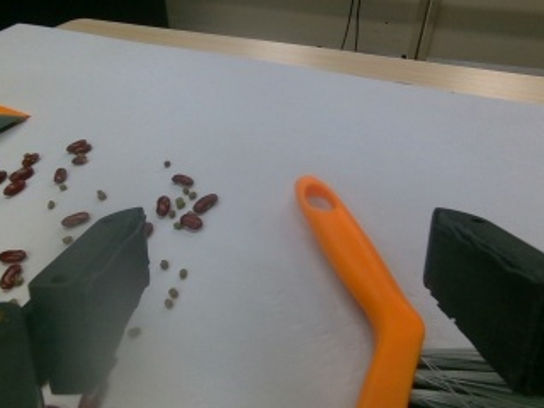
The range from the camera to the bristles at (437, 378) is 15.2 cm.
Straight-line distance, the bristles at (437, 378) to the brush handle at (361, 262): 5.6 cm.
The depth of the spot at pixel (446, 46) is 127.7 cm.
